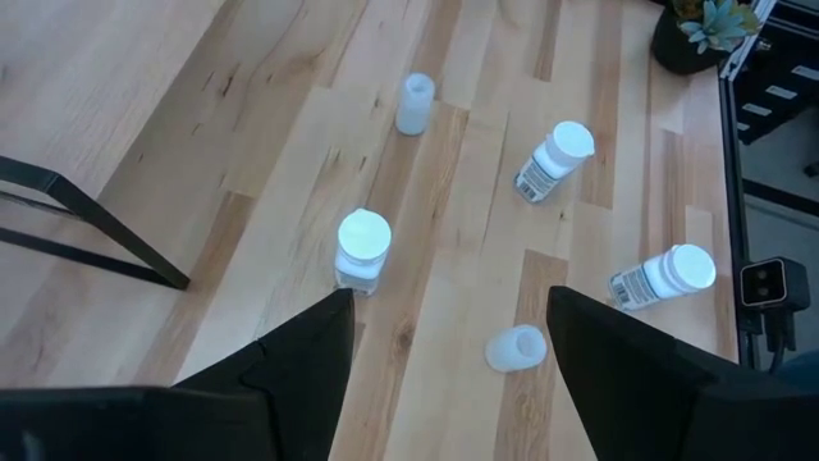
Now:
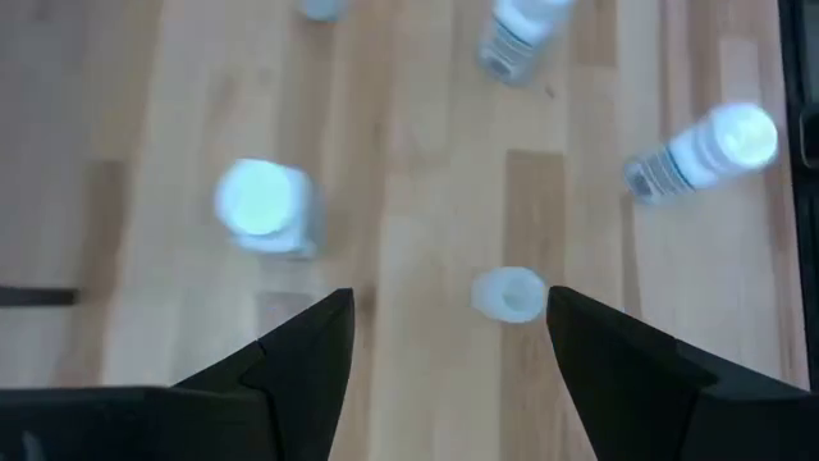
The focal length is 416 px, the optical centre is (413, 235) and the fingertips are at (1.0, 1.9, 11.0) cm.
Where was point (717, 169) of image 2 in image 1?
[675, 286]
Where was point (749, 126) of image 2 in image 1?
[697, 259]
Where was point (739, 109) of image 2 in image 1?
[690, 247]
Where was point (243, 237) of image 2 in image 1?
[342, 259]
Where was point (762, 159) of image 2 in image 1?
[706, 285]
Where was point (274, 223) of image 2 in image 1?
[373, 253]
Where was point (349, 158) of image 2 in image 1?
[412, 230]
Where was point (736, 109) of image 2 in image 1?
[689, 247]
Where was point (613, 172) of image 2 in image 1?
[602, 281]
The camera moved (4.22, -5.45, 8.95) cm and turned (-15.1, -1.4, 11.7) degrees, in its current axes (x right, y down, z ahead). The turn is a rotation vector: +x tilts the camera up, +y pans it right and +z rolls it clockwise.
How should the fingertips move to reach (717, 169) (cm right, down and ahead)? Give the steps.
Match in image 1: (675, 286)
Lens distortion: small
Without the rotation = (675, 286) rotated by (15.1, 1.4, -11.7) degrees = (688, 119)
Disparity in y = 119 - 169 = -50 px
Pixels from centre = 119 - 235 = -116 px
Depth = (focal length * move down - pixels from centre * move ahead) / disparity = (416 * (-5.45) - (-116) * 8.95) / (-50) = (-2267.2 - (-1038.2)) / (-50) = -1229 / (-50) = 24.6 cm
Right of the camera: about 18.2 cm
Down from the camera: about -3.9 cm
From the fingertips = (right, down, depth) - fingertips = (18.2, -3.9, 24.6) - (1.0, 1.9, 11.0) = (17.2, -5.8, 13.6) cm
Would the fingertips close on that exact spot? no
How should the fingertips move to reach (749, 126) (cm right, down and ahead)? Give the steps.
Match in image 1: (697, 259)
Lens distortion: small
Without the rotation = (697, 259) rotated by (15.1, 1.4, -11.7) degrees = (711, 85)
Disparity in y = 85 - 126 = -41 px
Pixels from centre = 85 - 235 = -150 px
Depth = (focal length * move down - pixels from centre * move ahead) / disparity = (416 * (-5.45) - (-150) * 8.95) / (-41) = (-2267.2 - (-1342.5)) / (-41) = -924.7 / (-41) = 22.6 cm
Right of the camera: about 18.5 cm
Down from the camera: about -6.0 cm
From the fingertips = (right, down, depth) - fingertips = (18.5, -6.0, 22.6) - (1.0, 1.9, 11.0) = (17.5, -7.9, 11.6) cm
Would the fingertips close on that exact spot? no
